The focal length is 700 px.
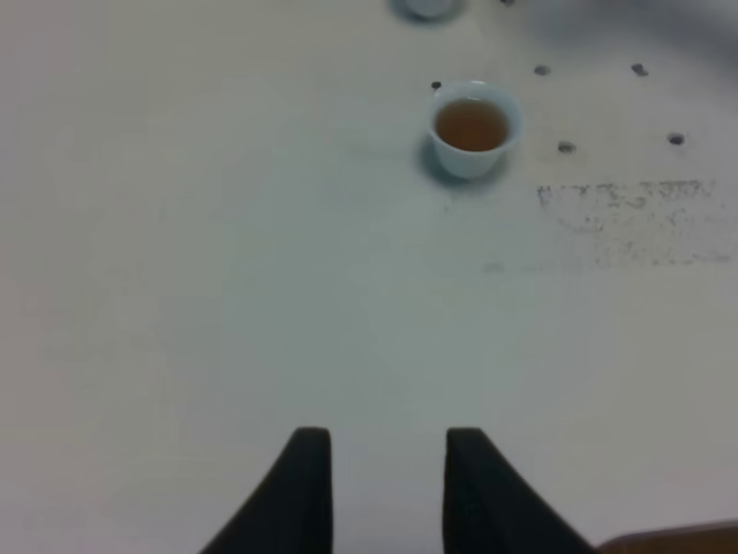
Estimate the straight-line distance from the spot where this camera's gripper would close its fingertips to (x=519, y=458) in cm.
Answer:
23.1

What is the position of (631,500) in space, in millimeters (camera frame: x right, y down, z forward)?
(119, 102, 329)

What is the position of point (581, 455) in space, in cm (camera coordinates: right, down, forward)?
(10.0, 8.4, 34.0)

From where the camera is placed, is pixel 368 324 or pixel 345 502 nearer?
pixel 345 502

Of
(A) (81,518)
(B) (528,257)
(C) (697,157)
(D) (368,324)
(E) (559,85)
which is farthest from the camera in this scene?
(E) (559,85)

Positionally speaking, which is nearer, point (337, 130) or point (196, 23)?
point (337, 130)

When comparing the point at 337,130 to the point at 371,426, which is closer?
the point at 371,426

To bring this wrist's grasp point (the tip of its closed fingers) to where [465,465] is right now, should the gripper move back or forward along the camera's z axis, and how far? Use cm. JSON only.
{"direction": "back", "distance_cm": 2.0}

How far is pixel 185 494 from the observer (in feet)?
1.073

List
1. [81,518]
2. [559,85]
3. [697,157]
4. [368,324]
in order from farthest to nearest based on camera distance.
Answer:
1. [559,85]
2. [697,157]
3. [368,324]
4. [81,518]

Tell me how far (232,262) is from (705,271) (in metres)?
0.266

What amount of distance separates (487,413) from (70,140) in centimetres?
30.3

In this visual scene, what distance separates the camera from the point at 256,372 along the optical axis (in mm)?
360

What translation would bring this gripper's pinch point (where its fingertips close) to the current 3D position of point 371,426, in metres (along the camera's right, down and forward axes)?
(-0.005, 0.042, 0.222)

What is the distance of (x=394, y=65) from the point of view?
48.0 centimetres

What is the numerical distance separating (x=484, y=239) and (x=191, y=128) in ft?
0.650

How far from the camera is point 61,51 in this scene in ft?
1.576

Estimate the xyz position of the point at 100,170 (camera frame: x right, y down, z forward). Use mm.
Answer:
(-166, -67, 427)

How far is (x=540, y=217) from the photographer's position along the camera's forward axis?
41.4cm

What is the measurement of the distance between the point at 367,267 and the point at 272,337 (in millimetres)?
67

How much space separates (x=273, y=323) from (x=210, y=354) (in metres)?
0.036

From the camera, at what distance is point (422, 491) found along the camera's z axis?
33.0 centimetres

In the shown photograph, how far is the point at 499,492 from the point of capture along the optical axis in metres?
0.095

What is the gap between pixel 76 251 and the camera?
1.300ft

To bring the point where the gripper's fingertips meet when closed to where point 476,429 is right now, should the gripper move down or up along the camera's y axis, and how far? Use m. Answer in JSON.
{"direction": "down", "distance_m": 0.043}

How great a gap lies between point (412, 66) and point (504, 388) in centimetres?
23.9

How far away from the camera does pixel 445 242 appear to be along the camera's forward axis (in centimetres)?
40.3
